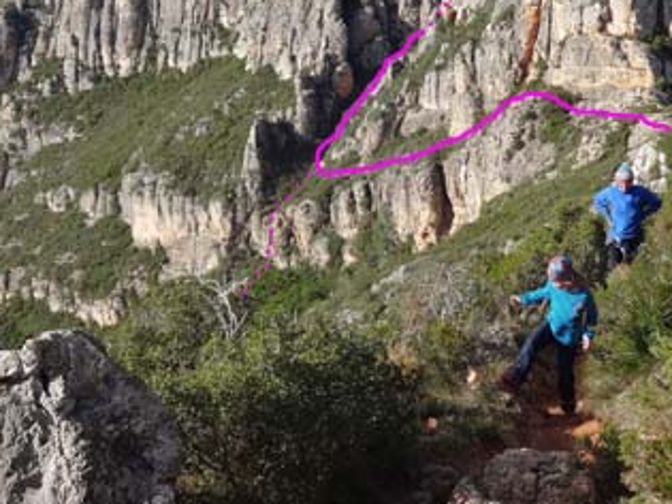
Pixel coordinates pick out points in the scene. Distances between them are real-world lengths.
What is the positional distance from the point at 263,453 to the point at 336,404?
0.81 metres

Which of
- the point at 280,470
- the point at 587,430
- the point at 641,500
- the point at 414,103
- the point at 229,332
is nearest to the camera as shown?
the point at 641,500

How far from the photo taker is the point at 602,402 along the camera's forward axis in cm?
977

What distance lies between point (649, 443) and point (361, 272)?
6263 cm

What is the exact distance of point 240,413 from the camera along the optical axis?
803 centimetres

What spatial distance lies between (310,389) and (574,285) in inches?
135

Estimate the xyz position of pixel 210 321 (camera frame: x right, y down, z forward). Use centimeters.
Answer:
(-260, 139, 1783)

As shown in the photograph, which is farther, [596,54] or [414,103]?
[414,103]

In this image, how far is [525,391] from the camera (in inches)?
419

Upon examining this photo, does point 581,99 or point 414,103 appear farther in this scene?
point 414,103

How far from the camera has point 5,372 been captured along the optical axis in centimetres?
670

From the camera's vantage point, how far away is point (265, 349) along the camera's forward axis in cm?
874

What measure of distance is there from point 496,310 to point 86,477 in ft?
27.2

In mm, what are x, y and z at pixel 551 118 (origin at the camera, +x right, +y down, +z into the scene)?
(15453, -9533, 56919)

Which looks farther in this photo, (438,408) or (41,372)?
(438,408)

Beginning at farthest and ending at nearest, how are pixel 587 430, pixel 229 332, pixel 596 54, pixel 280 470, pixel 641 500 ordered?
1. pixel 596 54
2. pixel 229 332
3. pixel 587 430
4. pixel 280 470
5. pixel 641 500

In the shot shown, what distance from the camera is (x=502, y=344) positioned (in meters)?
11.6

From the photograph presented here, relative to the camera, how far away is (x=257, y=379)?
27.2 ft

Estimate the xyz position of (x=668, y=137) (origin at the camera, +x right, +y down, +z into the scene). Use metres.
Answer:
(15.12, -5.15, 35.82)

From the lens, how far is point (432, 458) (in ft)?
30.2

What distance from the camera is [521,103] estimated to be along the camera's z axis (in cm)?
5963

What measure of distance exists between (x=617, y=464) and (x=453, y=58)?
212 ft

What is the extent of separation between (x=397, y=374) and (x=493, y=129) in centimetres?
5287
